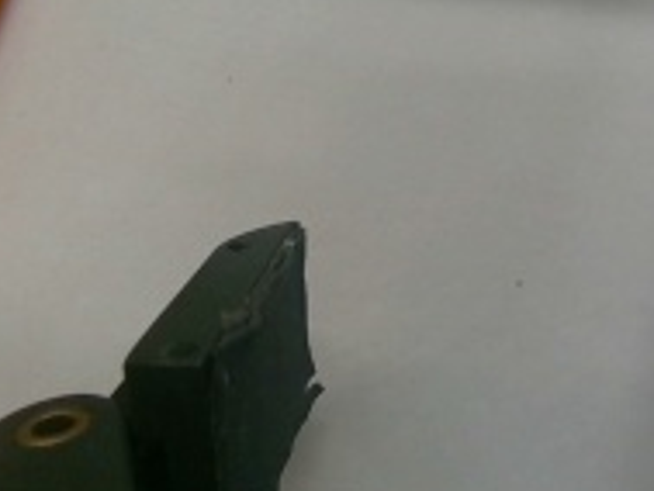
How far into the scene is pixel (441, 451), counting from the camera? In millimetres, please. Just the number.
109
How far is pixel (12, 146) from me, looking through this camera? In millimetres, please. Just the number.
158
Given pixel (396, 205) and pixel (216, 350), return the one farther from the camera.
pixel (396, 205)
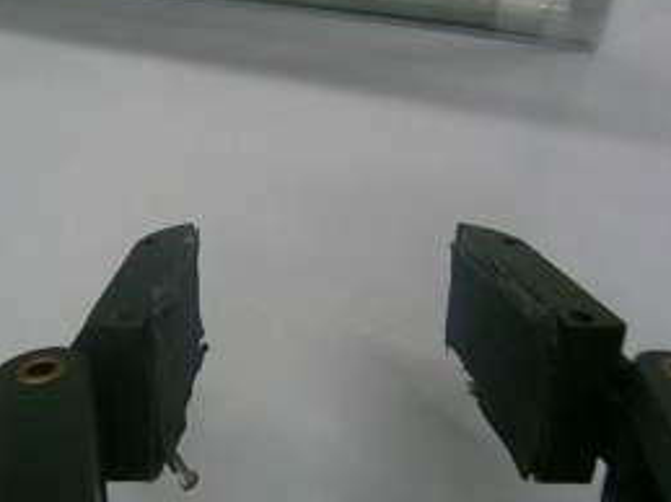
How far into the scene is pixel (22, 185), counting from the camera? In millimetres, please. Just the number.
178
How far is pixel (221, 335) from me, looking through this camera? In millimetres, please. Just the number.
140
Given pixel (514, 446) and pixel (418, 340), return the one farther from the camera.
pixel (418, 340)
